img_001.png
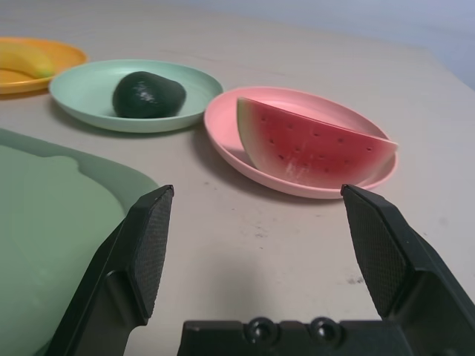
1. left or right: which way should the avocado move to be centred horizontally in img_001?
right
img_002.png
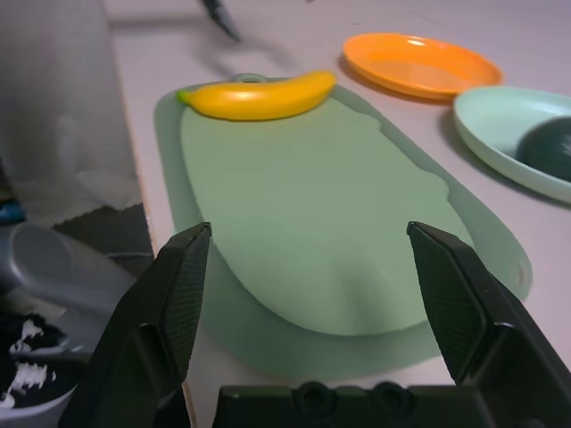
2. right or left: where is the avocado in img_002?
right
